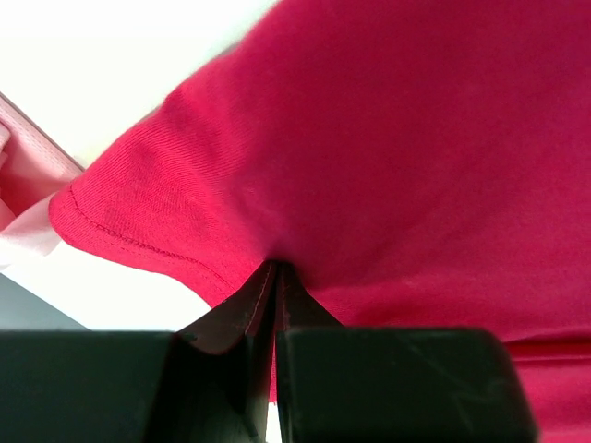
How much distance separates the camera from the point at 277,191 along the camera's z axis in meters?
0.110

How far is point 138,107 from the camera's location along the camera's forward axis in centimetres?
11.0

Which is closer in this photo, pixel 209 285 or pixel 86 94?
pixel 86 94

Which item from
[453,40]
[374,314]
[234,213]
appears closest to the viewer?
[453,40]

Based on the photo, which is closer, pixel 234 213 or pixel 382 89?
pixel 382 89

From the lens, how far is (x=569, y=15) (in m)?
0.065

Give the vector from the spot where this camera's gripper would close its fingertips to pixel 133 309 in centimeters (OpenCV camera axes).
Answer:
(-10.1, 3.9, 9.2)

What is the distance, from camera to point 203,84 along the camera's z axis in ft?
0.299

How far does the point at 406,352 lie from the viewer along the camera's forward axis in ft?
0.108

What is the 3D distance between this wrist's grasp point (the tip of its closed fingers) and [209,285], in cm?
3.4

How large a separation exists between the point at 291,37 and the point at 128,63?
0.164 ft

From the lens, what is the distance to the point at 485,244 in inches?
4.19

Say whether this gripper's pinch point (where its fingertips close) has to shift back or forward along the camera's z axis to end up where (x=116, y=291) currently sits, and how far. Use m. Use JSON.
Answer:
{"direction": "forward", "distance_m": 0.077}

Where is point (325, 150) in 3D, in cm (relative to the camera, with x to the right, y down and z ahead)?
(0.9, -2.1, 9.8)

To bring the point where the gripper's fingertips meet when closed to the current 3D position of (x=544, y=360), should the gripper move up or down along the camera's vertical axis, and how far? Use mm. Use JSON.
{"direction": "down", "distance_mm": 32}

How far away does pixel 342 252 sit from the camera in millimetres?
125

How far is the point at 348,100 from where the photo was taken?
87 mm

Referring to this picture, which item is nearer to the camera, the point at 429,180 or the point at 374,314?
the point at 429,180

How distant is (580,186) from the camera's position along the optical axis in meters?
0.088

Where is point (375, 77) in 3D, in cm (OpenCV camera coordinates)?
(1.9, -3.4, 8.2)

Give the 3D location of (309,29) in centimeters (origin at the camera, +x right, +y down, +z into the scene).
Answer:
(0.4, -4.3, 7.7)

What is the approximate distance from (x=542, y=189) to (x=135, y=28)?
0.367ft

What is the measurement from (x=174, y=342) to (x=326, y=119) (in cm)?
7.2

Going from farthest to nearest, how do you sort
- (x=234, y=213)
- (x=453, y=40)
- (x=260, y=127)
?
1. (x=234, y=213)
2. (x=260, y=127)
3. (x=453, y=40)

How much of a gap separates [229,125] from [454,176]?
0.201 ft
